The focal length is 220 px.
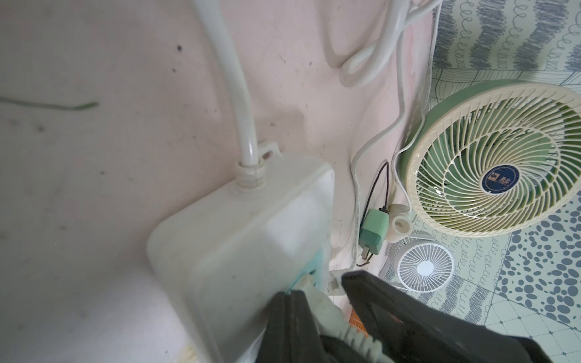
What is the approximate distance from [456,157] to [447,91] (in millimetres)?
210

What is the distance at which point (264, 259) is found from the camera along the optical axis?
0.256 ft

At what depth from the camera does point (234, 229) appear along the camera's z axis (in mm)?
67

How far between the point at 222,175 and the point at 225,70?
0.04 metres

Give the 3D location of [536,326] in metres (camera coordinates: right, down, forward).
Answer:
(0.614, 0.339, 0.548)

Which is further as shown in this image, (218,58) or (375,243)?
(375,243)

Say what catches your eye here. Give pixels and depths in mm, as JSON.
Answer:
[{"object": "strip", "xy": [238, 226], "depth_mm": 68}, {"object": "white plug", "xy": [323, 301], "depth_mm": 103}]

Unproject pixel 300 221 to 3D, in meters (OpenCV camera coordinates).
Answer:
(0.004, 0.015, 0.090)

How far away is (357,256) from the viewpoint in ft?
1.05

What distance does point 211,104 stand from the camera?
74mm

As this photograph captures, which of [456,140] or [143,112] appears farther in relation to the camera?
[456,140]

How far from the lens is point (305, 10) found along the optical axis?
96mm

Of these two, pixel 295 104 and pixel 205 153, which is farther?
pixel 295 104

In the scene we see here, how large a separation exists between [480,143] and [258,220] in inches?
14.24

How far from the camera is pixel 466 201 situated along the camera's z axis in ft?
1.12

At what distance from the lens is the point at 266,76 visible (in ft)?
0.30

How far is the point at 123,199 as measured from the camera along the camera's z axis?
6.2cm

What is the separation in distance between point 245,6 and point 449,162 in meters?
0.35
